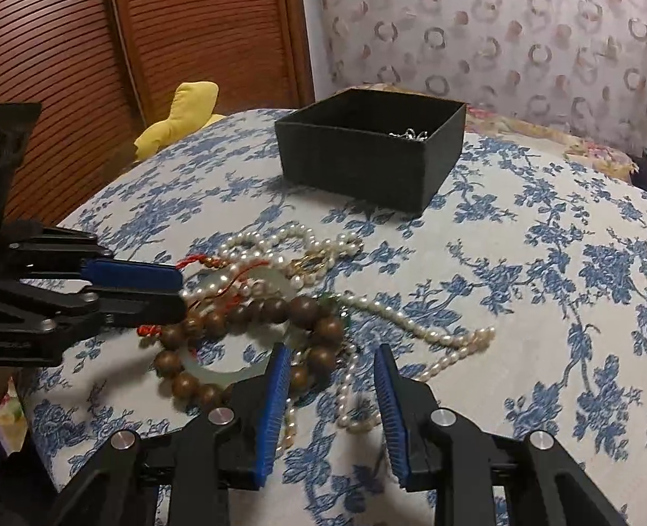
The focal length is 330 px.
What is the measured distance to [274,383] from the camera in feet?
0.313

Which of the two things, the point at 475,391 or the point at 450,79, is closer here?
the point at 475,391

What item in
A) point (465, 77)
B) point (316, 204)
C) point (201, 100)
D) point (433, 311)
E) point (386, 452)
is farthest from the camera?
point (465, 77)

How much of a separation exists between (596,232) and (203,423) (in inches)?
11.40

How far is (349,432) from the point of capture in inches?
4.97

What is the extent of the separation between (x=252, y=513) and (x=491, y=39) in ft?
7.150

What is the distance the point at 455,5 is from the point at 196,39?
1.532m

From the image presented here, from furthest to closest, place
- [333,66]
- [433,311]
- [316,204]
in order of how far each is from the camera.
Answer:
[333,66] > [316,204] > [433,311]

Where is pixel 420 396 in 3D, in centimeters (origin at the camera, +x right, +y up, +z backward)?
(2.9, -3.9, -8.9)

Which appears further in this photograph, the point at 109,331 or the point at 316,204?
the point at 316,204

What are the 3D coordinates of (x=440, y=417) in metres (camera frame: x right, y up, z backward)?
(0.030, -0.040, -0.075)

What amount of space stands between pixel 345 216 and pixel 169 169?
10.04 inches

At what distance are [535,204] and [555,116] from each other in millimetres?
1945

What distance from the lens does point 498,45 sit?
1.425 meters

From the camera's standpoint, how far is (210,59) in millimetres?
894

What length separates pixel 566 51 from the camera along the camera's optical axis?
1.190 metres

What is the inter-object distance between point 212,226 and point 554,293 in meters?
0.249

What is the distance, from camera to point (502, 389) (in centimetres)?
12.9

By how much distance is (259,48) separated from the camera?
1058mm

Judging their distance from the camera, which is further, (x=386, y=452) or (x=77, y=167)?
(x=77, y=167)

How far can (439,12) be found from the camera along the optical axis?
1.467 meters

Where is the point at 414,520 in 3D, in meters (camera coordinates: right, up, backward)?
(0.034, -0.098, -0.094)

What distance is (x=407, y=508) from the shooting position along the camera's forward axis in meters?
0.098
